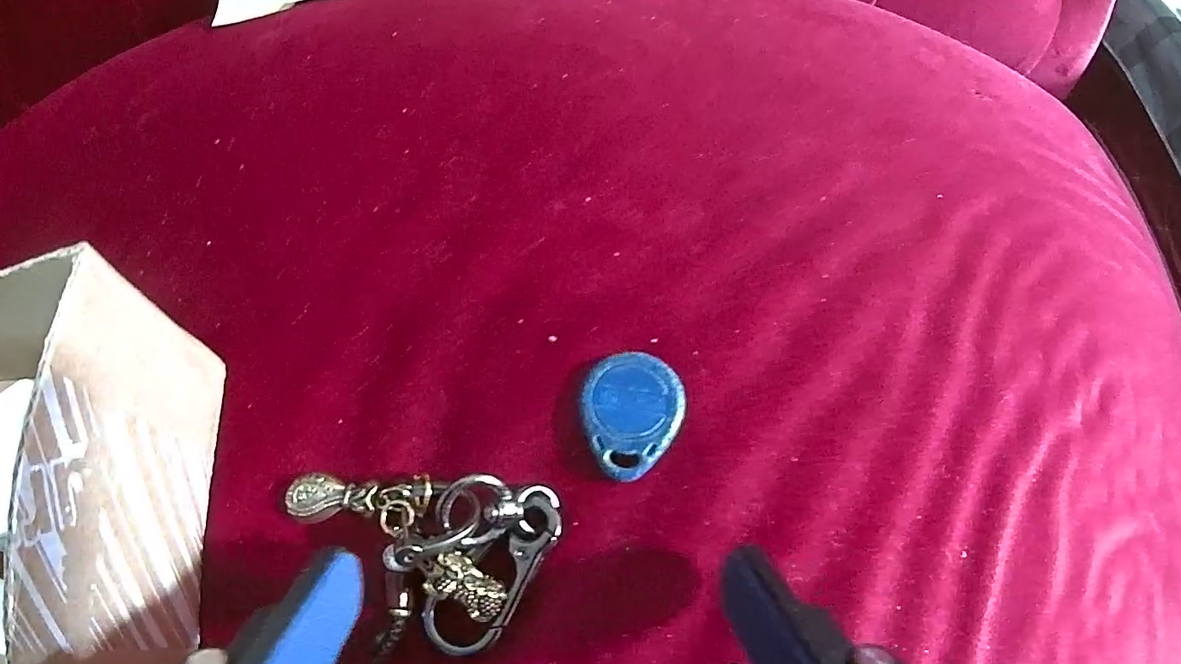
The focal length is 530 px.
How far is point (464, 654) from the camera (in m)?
0.116
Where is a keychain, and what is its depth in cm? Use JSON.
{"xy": [442, 527], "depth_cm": 11.9}
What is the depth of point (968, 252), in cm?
15.2
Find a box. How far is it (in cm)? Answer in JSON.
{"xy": [123, 414], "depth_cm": 9.1}
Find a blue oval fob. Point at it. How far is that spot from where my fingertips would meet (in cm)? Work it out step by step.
Where the fingertips would meet: at (551, 551), depth ~ 12.9 cm
Blue oval fob: at (632, 407), depth ~ 13.0 cm
Forward = object depth - fingertip depth = 13.0 - 12.9 = 0.1 cm
Right of the fingertips ~ 2.0 cm
Down from the fingertips ~ -3.6 cm
Distance = sqrt(forward**2 + right**2 + down**2) = sqrt(0.1**2 + 2.0**2 + (-3.6)**2) = 4.1 cm
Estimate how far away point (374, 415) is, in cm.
13.4
